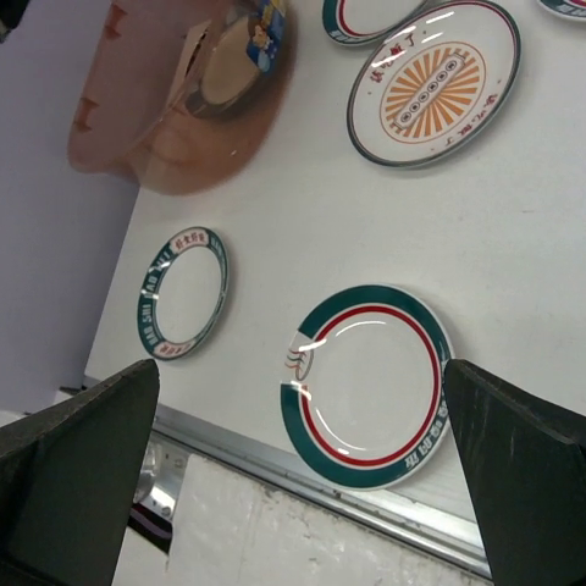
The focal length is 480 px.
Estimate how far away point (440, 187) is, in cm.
48.8
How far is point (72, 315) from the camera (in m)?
0.85
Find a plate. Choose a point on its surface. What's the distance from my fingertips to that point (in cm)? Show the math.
Where the fingertips would meet: at (298, 371), depth ≈ 14.9 cm
Plate: at (363, 403), depth ≈ 47.5 cm
Forward = object depth − fingertip depth = 47.5 − 14.9 = 32.6 cm
Right of the fingertips ≈ 5.9 cm
Down from the fingertips ≈ 8.3 cm
Total distance = √(forward² + right² + down²) = √(32.6² + 5.9² + 8.3²) = 34.2 cm
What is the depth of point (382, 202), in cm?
52.8
